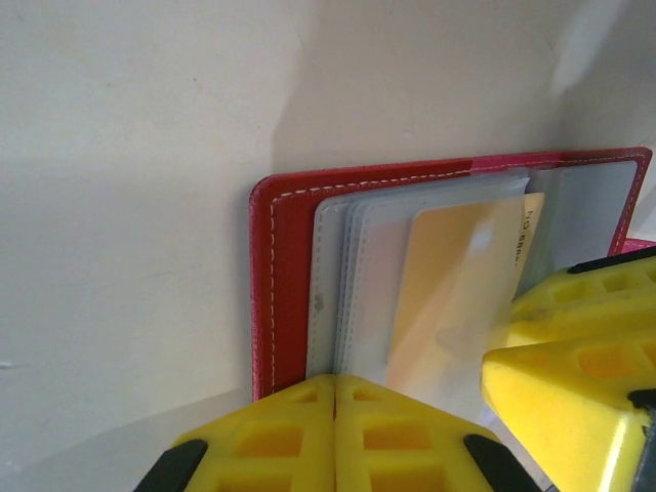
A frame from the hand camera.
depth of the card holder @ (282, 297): 0.079 meters
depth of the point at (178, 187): 0.065 meters
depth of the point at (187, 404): 0.082 meters
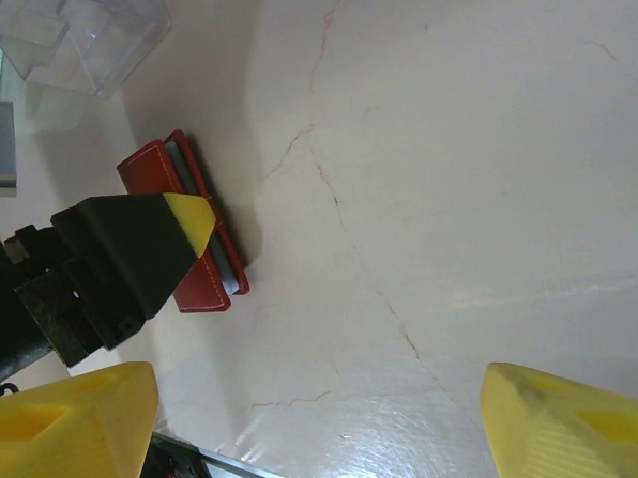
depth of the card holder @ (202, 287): 0.253 meters
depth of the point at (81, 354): 0.181 meters
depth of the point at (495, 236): 0.153 meters
